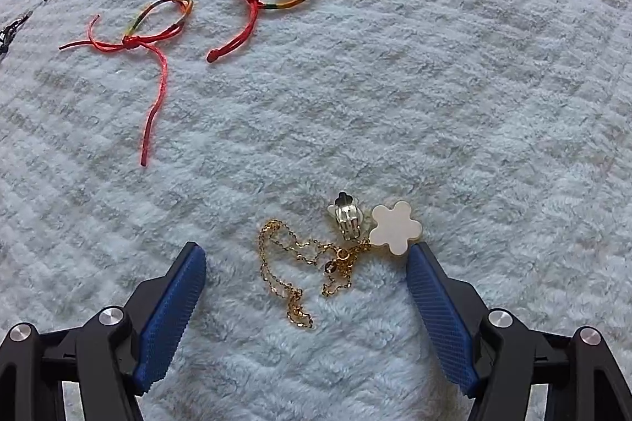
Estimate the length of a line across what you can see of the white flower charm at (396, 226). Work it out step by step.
Actual size ≈ 1.9 cm
Edges: (393, 254), (399, 200)
Size in pixels = √((399 − 393)² + (254 − 200)²) = 54 px
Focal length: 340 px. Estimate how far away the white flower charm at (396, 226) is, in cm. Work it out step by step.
Distance = focal length × actual size / size in pixels = 340 × 1.9 / 54 = 12.0 cm
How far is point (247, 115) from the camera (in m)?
0.146
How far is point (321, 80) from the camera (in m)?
0.148
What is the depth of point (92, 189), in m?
0.143
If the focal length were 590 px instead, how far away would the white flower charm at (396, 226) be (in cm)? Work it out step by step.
Distance = focal length × actual size / size in pixels = 590 × 1.9 / 54 = 20.8 cm
